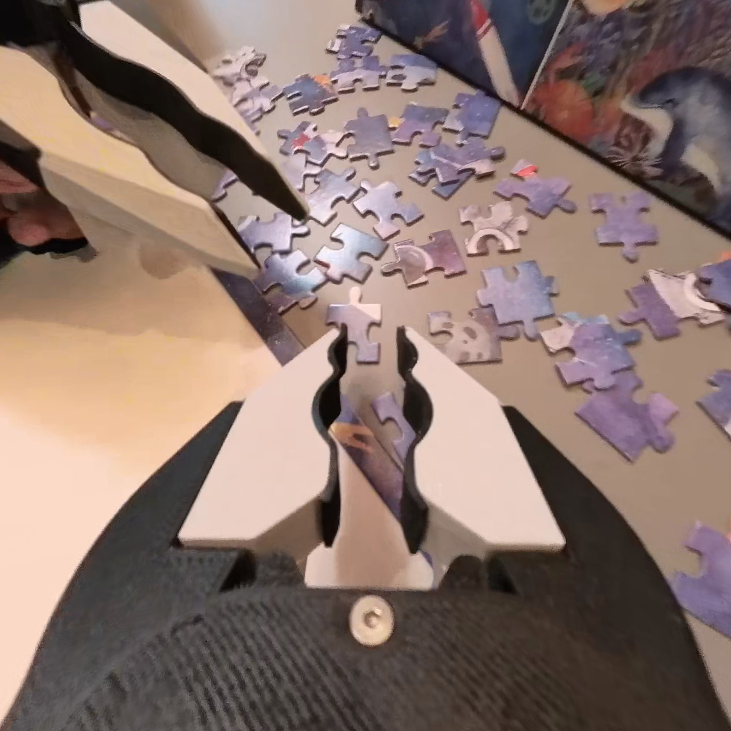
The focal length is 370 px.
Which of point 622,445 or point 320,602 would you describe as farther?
point 622,445

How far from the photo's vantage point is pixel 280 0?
28.4 centimetres

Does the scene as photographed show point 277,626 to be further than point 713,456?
No

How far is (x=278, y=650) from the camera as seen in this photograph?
1.86 inches

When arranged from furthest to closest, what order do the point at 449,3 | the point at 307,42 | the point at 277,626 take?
the point at 307,42 > the point at 449,3 > the point at 277,626

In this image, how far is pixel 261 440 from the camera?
0.084 metres

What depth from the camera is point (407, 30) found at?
0.796 feet

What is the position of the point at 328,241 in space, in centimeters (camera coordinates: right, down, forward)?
(-2.0, -6.7, 20.3)

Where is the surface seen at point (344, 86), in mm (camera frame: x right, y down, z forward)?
(-13, -181, 241)

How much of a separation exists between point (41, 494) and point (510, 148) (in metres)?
0.295

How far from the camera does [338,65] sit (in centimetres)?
25.0

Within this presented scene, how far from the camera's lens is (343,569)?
5.77 inches

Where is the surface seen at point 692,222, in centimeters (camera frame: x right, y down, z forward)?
(16.3, -7.1, 18.1)

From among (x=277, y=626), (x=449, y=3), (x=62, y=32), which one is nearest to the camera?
(x=277, y=626)

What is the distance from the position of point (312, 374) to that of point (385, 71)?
0.241m

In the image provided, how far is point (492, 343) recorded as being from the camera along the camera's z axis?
0.560ft

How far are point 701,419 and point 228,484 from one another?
0.182 meters

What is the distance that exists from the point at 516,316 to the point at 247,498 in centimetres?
14.7

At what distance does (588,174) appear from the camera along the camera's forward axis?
7.81 inches

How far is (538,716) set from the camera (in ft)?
0.137

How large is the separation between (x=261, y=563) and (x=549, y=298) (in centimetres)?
16.8

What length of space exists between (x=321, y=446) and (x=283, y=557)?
25 millimetres
